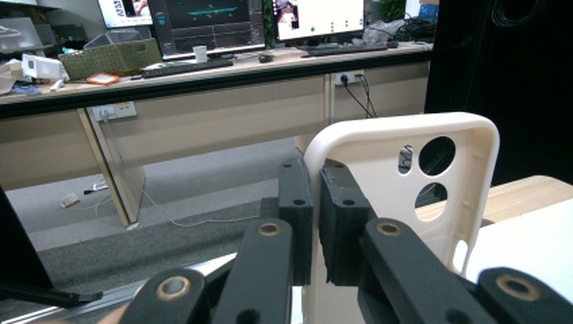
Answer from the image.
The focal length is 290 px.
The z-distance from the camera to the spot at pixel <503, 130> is 50 in.
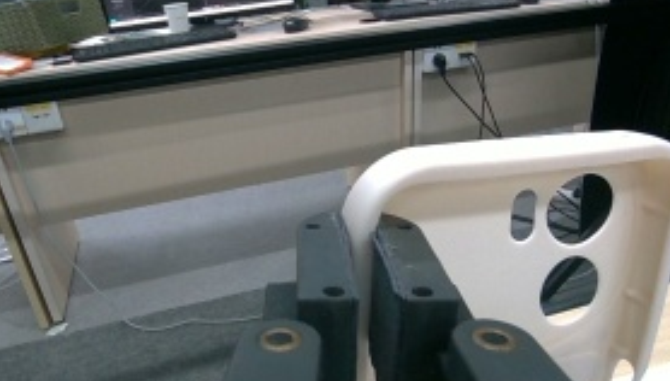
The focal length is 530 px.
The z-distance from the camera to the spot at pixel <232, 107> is 60 in.
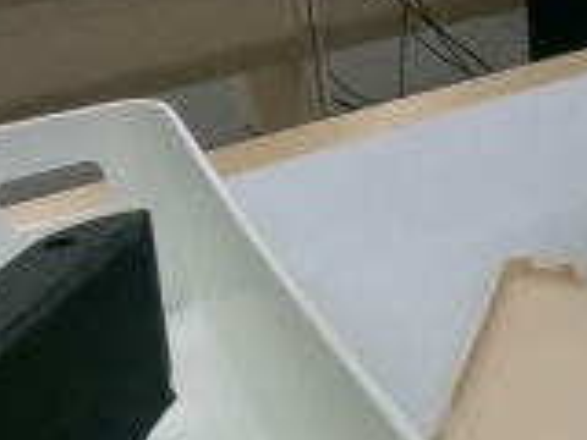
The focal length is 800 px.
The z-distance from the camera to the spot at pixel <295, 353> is 8 in.
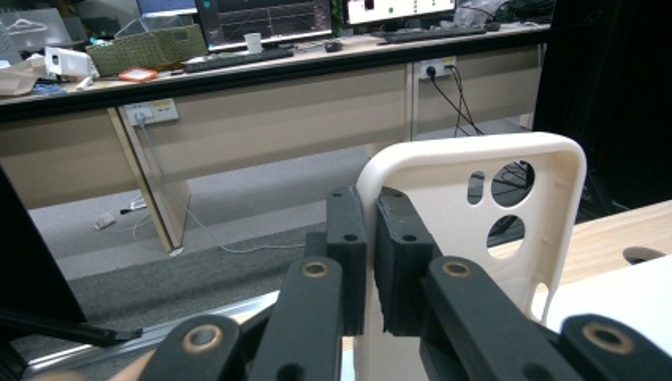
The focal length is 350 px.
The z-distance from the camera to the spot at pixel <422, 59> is 39 in.
